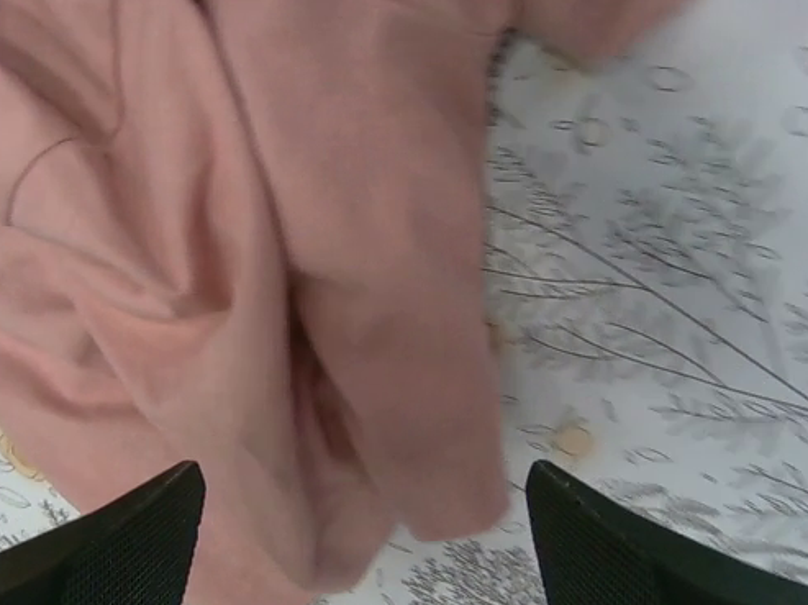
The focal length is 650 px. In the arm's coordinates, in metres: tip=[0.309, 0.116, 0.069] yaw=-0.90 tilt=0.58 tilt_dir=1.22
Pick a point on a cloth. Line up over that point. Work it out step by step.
Cloth: pixel (177, 223)
Where the gripper would land: (396, 428)
Offset right in the picture ~ -0.057 m
Offset up in the picture ~ 0.052 m
Picture right, in the arm's axes = (cos(yaw), sin(yaw)) = (cos(-0.90), sin(-0.90)) = (0.622, -0.783)
Picture up, in the arm's axes = (-sin(yaw), cos(yaw)) = (0.783, 0.622)
Move = offset right * picture right + offset up * picture up = -0.057 * (0.622, -0.783) + 0.052 * (0.783, 0.622) = (0.005, 0.077) m
New position = tip + move = (0.309, 0.116) + (0.005, 0.077) = (0.314, 0.193) m
Length of the move = sqrt(0.005**2 + 0.077**2) = 0.077 m
Lined up before moving (within 0.02 m)? 0.077 >= 0.02, so no
